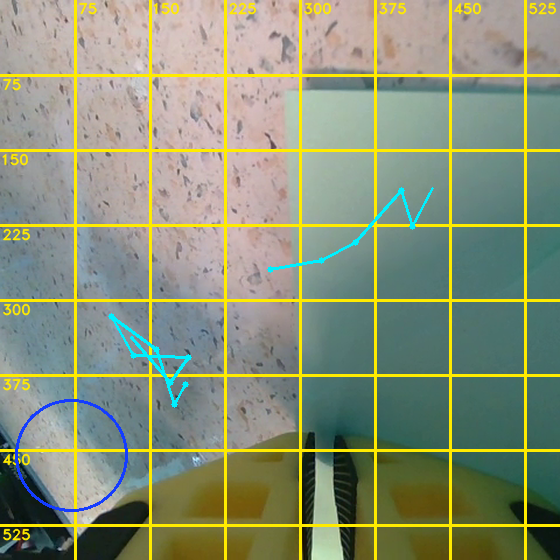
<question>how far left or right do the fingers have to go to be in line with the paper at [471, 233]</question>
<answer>Right: 0.019 m.</answer>
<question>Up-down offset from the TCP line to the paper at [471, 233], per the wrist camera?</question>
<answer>Up: 0.051 m.</answer>
